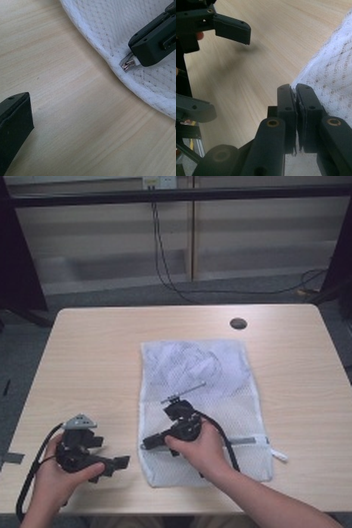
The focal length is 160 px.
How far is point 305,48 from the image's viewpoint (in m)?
0.142

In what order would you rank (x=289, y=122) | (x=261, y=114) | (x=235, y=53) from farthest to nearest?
(x=235, y=53) > (x=261, y=114) > (x=289, y=122)

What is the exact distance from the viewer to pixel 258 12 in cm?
21.1

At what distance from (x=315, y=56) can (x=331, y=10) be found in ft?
0.141

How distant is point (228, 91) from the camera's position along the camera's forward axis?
0.207 metres

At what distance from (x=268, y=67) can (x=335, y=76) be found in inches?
2.89

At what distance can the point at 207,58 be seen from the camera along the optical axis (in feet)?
0.913

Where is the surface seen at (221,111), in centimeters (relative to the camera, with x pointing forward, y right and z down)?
(20.5, -5.2, 2.9)

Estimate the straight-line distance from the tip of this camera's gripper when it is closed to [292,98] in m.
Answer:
0.027

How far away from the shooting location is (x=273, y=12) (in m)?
0.188

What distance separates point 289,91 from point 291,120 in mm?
21

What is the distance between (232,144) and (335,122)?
13.5 centimetres

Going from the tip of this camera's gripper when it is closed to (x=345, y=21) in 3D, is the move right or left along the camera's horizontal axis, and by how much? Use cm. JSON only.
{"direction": "right", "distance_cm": 4.6}

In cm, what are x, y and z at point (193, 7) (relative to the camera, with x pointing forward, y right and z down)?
(18.6, -7.8, -9.0)

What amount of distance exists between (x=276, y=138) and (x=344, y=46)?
0.315 feet

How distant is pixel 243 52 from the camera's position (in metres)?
0.209

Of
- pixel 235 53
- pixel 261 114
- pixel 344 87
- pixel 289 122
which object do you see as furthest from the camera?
pixel 235 53

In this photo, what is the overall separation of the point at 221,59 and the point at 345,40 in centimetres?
17.7

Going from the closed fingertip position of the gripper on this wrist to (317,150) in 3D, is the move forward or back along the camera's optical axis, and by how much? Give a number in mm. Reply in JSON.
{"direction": "back", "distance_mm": 38}

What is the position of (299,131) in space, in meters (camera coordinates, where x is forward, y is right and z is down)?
(0.082, 0.019, 0.022)

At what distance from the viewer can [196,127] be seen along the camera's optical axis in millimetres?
1568

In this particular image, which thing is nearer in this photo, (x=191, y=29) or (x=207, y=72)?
(x=191, y=29)

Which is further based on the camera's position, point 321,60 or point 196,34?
point 196,34

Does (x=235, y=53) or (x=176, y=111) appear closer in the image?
(x=176, y=111)

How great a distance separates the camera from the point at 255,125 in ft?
0.523

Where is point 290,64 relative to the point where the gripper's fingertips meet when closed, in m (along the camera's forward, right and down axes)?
(0.038, 0.005, -0.028)

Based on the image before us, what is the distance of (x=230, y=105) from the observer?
0.196 meters
